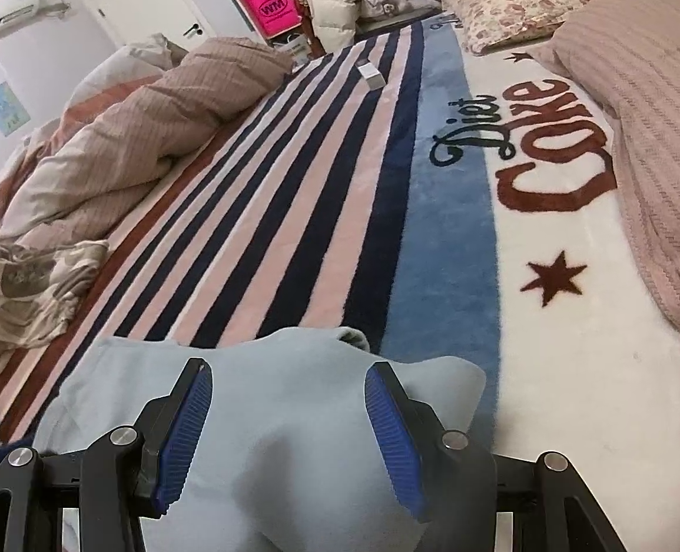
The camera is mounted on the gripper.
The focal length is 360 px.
Looking through the camera, the dark red star at pixel (554,277) is about 17.5 cm away.
The range from the camera to the striped blanket at pixel (292,204) is 36.0 cm.
The surface at (288,147) lies at roughly 49.2 cm from the camera.
The pink bag at pixel (276,9) has a depth from the camera of 195.8 cm.
